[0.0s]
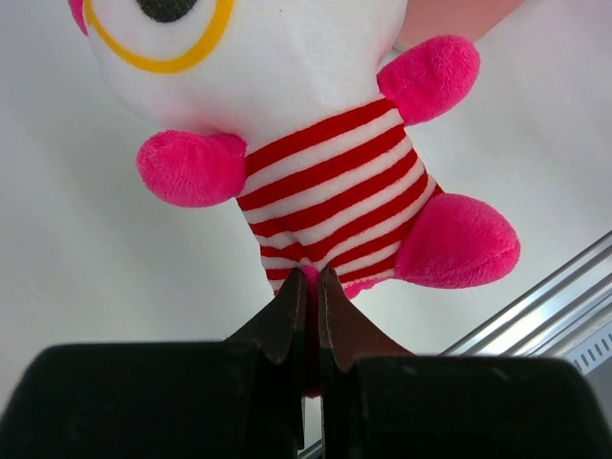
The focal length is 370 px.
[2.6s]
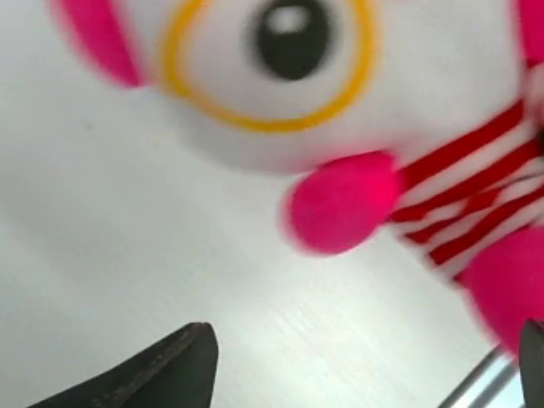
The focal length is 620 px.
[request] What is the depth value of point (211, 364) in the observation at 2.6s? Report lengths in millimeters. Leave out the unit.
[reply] 145
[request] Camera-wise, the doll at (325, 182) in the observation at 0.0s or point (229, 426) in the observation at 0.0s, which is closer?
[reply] point (229, 426) in the observation at 0.0s
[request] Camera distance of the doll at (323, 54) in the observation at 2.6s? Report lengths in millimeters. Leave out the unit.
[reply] 151
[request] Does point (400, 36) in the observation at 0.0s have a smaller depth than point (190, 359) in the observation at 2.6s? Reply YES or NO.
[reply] NO.
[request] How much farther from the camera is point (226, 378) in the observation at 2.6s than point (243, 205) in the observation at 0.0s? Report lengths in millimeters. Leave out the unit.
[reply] 228
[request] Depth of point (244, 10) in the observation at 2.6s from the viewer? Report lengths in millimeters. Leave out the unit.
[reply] 147
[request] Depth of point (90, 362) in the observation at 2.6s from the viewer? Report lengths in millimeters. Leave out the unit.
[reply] 360
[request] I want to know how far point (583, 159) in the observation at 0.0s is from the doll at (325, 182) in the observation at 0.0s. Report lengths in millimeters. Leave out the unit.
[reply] 457
